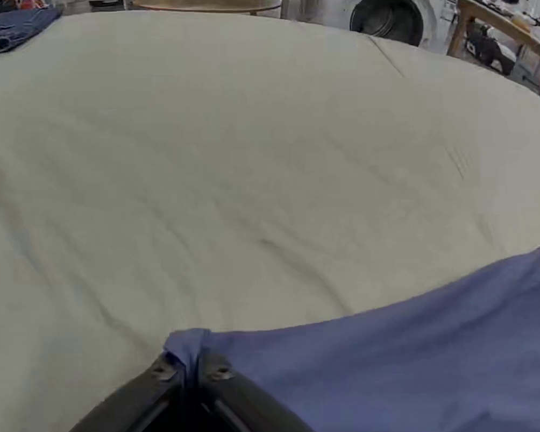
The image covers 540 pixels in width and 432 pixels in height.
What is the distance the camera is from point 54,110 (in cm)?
28.1

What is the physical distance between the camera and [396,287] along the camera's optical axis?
0.754 feet

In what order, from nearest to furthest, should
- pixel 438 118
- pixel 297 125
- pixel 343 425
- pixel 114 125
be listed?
pixel 343 425, pixel 114 125, pixel 297 125, pixel 438 118

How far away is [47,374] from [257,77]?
0.408 metres

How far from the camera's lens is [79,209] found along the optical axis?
0.208 m

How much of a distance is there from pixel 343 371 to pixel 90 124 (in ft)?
1.038

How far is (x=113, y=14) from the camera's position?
56.2cm

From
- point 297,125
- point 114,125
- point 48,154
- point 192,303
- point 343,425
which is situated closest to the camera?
point 343,425

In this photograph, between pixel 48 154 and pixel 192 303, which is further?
pixel 48 154

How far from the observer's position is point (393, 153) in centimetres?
34.0

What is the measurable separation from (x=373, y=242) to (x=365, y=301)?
5.5 centimetres

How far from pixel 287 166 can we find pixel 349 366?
0.624 feet

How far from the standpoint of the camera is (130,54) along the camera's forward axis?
40.0cm

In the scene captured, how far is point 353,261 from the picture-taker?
0.774 ft

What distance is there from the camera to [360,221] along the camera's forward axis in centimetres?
26.3

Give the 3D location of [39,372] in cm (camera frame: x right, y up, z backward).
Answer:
(-13.1, -9.7, -13.0)

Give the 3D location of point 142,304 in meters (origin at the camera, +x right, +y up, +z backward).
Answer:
(-0.079, -0.057, -0.177)

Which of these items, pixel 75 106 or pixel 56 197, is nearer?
pixel 56 197

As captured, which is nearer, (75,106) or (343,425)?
(343,425)

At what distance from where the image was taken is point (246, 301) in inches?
7.74

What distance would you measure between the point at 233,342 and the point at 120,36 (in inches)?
22.12

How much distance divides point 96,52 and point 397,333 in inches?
21.04

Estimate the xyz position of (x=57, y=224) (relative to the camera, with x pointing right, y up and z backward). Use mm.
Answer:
(-160, -6, -194)
